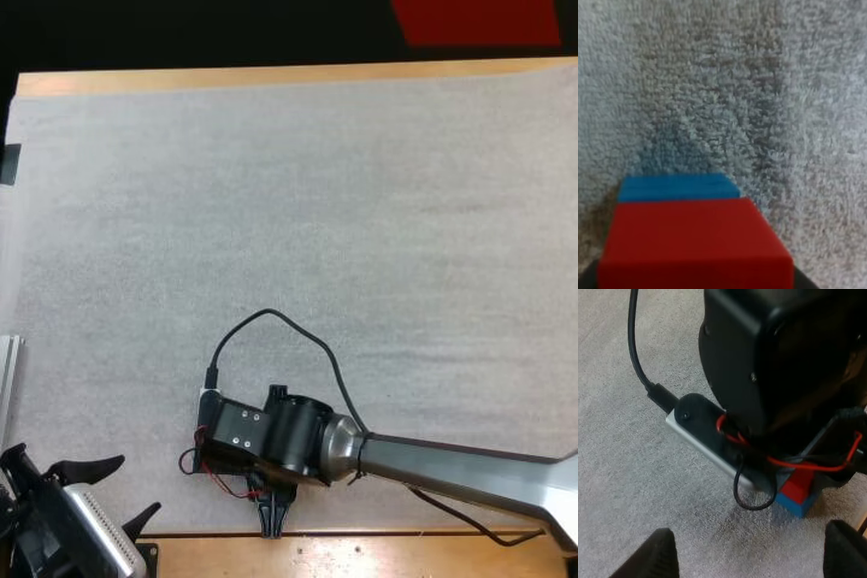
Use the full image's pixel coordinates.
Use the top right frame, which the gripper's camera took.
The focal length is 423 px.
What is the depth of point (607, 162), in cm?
17.0
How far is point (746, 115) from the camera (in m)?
0.171
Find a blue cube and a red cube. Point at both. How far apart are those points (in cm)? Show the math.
Blue cube: at (678, 187), depth ≈ 13.9 cm
Red cube: at (696, 260), depth ≈ 8.3 cm
Gap across the image ≈ 1.1 cm
Depth gap = 13.9 - 8.3 = 5.6 cm
Total distance = √(gap across the image² + depth gap²) = √(1.1² + 5.6²) = 5.7 cm
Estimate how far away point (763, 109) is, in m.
0.171
